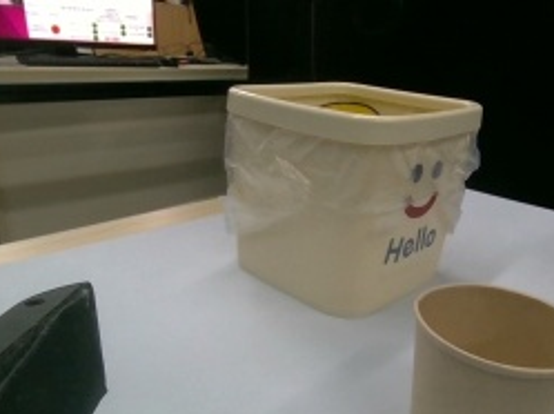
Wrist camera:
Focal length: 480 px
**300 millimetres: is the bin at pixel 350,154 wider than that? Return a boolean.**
False

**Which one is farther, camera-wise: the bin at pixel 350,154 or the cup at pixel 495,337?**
bin

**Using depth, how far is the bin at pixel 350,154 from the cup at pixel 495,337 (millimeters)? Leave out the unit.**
137

